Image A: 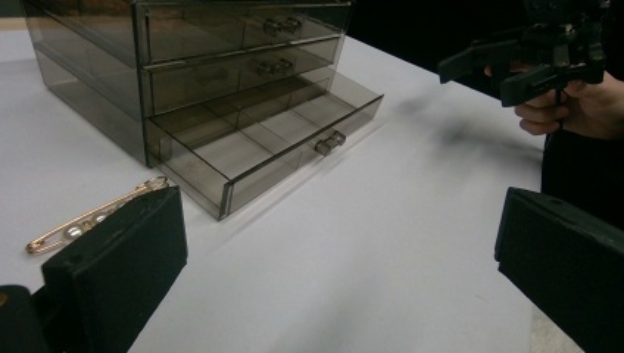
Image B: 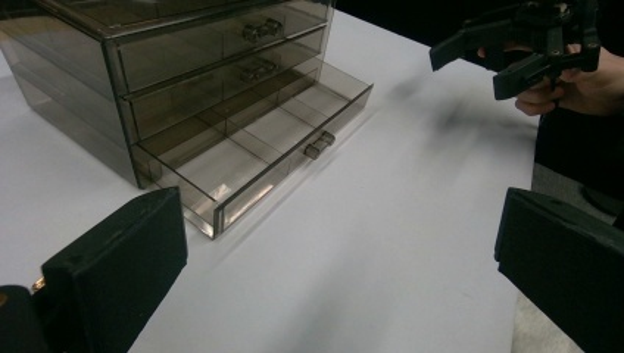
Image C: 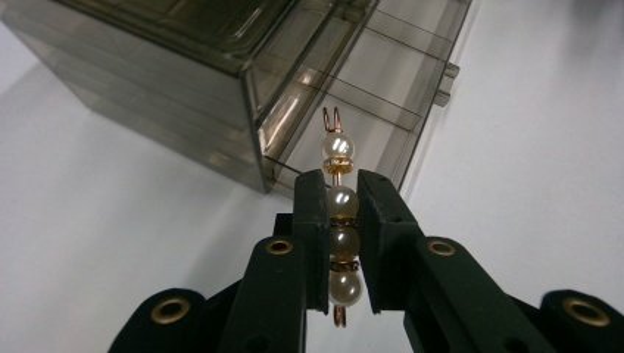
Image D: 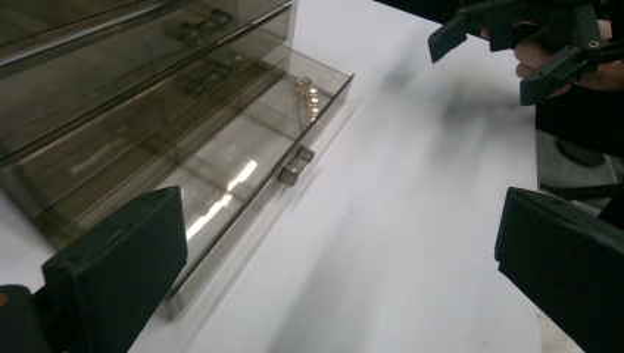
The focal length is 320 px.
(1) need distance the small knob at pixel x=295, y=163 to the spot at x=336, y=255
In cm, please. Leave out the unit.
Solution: 6.6
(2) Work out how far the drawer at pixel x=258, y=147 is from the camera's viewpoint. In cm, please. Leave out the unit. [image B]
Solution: 27.0
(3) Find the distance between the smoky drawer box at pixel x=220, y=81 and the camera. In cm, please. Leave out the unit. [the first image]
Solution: 22.5
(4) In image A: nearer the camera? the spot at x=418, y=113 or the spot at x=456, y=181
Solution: spot at x=456, y=181
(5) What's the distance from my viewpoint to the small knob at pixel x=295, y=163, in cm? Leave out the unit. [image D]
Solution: 21.6
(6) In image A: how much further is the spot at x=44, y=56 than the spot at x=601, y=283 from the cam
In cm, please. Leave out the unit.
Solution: 16.8
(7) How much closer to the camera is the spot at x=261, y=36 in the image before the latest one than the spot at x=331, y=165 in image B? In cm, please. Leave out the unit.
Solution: 17.5
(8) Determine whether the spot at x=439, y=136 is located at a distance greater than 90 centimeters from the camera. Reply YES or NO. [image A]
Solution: NO
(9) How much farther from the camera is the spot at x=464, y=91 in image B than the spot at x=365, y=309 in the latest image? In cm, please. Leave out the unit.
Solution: 25.8
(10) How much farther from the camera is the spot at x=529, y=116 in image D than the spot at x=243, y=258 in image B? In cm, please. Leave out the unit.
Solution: 14.7
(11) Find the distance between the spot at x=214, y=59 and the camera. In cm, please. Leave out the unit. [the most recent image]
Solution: 20.1
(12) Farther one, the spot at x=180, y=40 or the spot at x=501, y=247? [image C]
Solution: spot at x=501, y=247
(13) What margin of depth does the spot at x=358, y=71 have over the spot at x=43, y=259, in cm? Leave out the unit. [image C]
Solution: 6.2
